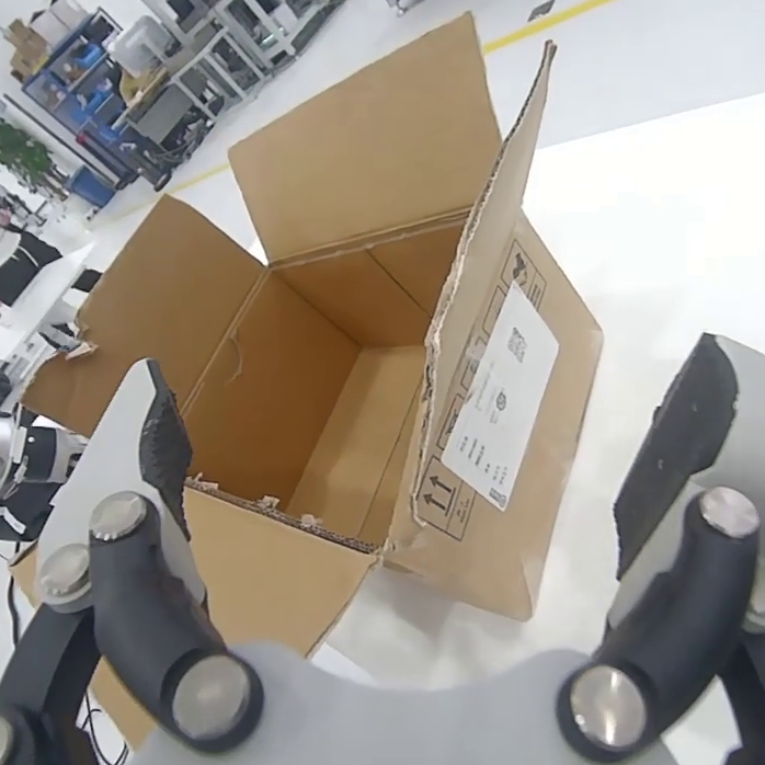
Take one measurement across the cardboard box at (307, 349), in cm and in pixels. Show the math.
Actual size ≈ 43.5 cm
Edges: (27, 396), (583, 303)
Apparent size = √((583 - 27)² + (396 - 303)²) = 564 px
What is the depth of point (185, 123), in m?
4.841
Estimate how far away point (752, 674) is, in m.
0.073
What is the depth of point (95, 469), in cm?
9.2
